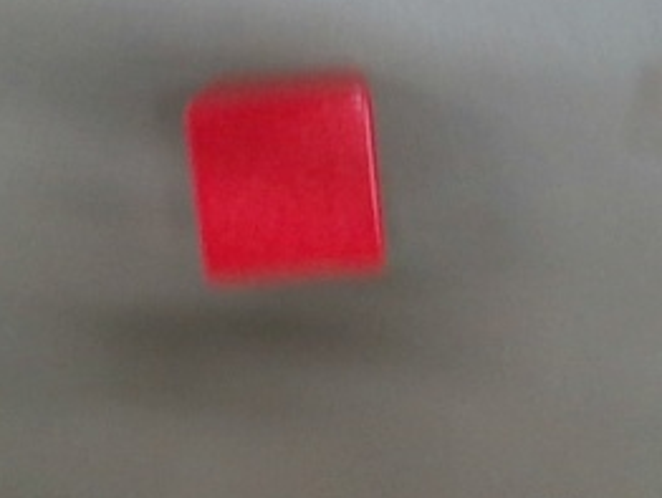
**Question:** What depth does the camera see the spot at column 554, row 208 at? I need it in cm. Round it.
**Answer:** The distance from the camera to the spot at column 554, row 208 is 32 centimetres.

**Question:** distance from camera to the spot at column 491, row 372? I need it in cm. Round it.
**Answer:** The distance between the lens and the spot at column 491, row 372 is 33 centimetres.

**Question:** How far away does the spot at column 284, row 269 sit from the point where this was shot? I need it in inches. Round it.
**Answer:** In this image, the depth of the spot at column 284, row 269 is roughly 11 inches.

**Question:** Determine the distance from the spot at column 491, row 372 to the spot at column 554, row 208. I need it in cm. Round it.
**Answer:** A straight line from the spot at column 491, row 372 to the spot at column 554, row 208 would be 6 centimetres long.

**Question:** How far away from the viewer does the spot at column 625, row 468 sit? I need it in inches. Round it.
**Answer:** The camera sees the spot at column 625, row 468 at a depth of 14 inches.

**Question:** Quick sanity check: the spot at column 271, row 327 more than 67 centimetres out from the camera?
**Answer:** No

